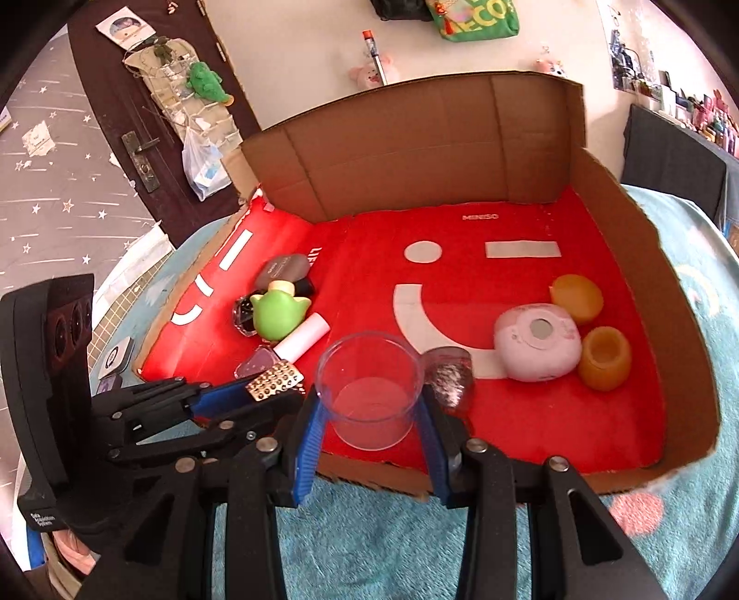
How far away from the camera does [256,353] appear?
0.627 feet

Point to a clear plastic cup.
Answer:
(369, 393)

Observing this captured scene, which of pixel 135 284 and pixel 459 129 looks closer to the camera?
pixel 459 129

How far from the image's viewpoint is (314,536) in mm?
122

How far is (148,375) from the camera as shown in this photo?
0.18m

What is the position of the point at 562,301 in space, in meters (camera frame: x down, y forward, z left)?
(-0.012, 0.146, -0.119)

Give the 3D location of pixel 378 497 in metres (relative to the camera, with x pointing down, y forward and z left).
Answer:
(0.094, 0.129, -0.004)

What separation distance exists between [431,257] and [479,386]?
0.12 meters

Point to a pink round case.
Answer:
(538, 344)

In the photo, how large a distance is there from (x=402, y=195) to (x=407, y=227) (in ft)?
0.14

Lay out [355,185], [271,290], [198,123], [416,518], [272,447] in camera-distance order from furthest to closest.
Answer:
[198,123] → [355,185] → [271,290] → [416,518] → [272,447]

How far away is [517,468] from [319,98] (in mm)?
1441

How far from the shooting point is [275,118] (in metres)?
1.10

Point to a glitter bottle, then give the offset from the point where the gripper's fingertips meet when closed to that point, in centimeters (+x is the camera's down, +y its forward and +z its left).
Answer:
(450, 376), offset (-0.9, 0.3, -3.8)

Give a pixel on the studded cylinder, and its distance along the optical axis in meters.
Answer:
[273, 376], 0.154 meters

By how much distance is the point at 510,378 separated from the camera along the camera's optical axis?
5.74 inches

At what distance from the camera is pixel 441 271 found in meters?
0.22

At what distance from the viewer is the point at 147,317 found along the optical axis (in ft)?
1.18

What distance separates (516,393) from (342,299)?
0.481 feet

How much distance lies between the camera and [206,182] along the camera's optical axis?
0.82m
